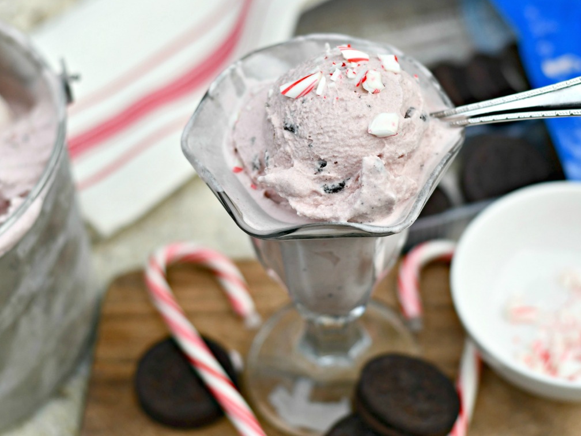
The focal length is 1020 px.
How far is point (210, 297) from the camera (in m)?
0.493
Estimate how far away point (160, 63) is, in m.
0.562
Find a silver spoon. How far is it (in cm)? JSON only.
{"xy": [575, 96], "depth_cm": 35.1}
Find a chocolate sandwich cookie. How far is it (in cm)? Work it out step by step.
Pixel: (177, 386)
Endpoints: (137, 365), (223, 412)
Span in the image = √((223 - 137)² + (412 - 365)²) = 98 px
Real span ≈ 4.3 cm
Depth = focal length · real span / span in the image = 1020 · 4.3 / 98 = 44.8 cm
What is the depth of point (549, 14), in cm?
56.7
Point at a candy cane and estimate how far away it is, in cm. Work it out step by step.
Pixel: (413, 275)
Endpoints: (403, 315), (433, 240)
Span in the image = √((433 - 403)² + (315 - 240)²) = 81 px
Real span ≈ 3.8 cm
Depth = focal length · real span / span in the image = 1020 · 3.8 / 81 = 47.9 cm
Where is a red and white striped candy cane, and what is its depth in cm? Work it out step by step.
Pixel: (221, 274)
Endpoints: (174, 242), (260, 318)
Span in the image = √((260 - 174)² + (318 - 242)²) = 115 px
Real span ≈ 5.5 cm
Depth = focal length · real span / span in the image = 1020 · 5.5 / 115 = 48.8 cm
